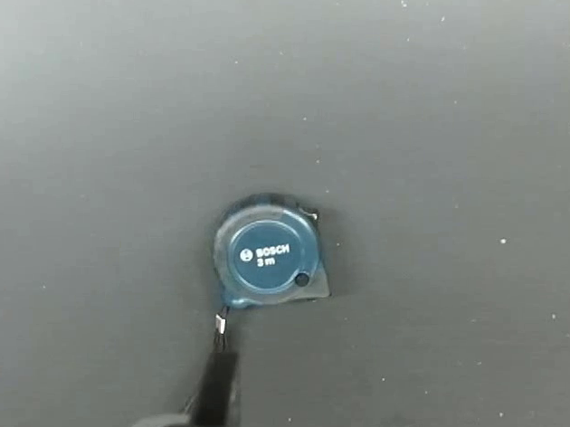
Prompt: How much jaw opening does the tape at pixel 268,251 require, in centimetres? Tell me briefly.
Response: The span of the tape at pixel 268,251 from edge to edge is 5.9cm.

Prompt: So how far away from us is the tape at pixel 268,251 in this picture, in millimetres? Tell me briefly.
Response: Measured from the camera, the tape at pixel 268,251 is 362mm away.

